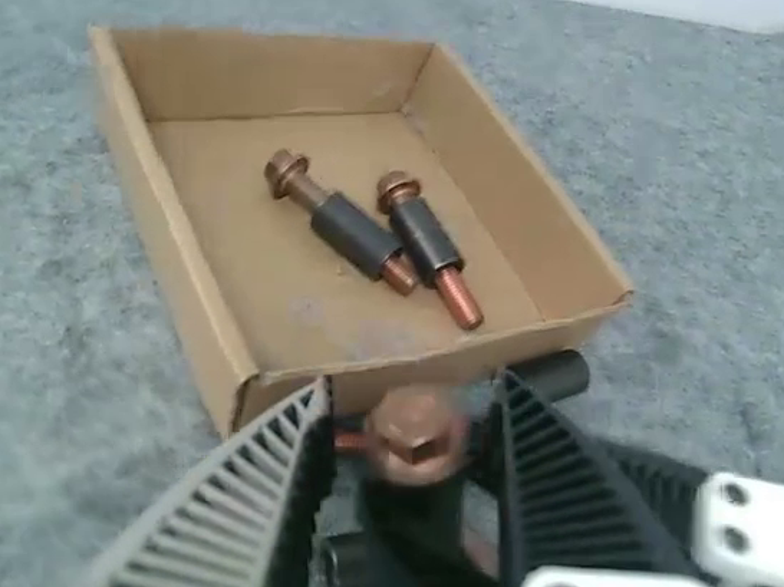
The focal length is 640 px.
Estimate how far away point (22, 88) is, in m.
0.224
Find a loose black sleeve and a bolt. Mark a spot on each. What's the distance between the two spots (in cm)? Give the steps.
Loose black sleeve: pixel (553, 376), depth ~ 22.2 cm
Bolt: pixel (415, 441), depth ~ 12.1 cm
Difference in the image plane ~ 4.8 cm
Depth difference = 22.2 - 12.1 = 10.1 cm
Total distance = sqrt(difference in the image plane**2 + depth difference**2) = sqrt(4.8**2 + 10.1**2) = 11.2 cm
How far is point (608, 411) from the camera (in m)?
0.247
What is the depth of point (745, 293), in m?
0.319
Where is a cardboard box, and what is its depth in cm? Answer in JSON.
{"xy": [170, 246], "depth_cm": 18.2}
